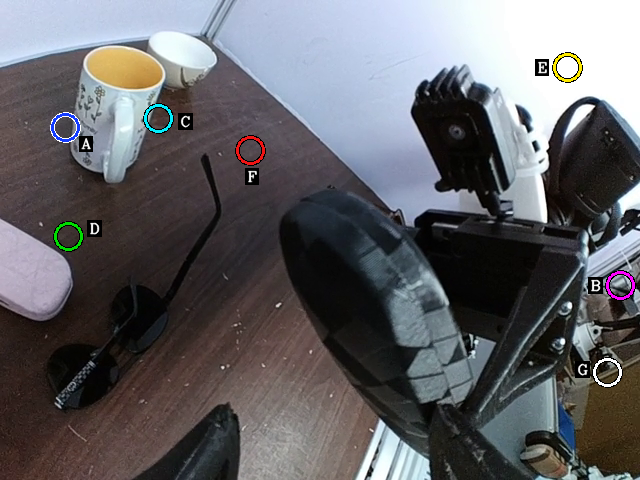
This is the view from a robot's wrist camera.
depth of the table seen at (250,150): 49.7 cm.
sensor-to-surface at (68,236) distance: 26.0 cm.
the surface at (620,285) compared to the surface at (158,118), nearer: The surface at (158,118).
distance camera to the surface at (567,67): 44.1 cm.
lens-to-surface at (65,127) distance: 30.7 cm.
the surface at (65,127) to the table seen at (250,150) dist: 27.7 cm.
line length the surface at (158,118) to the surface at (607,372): 337.9 cm.
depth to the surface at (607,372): 209.2 cm.
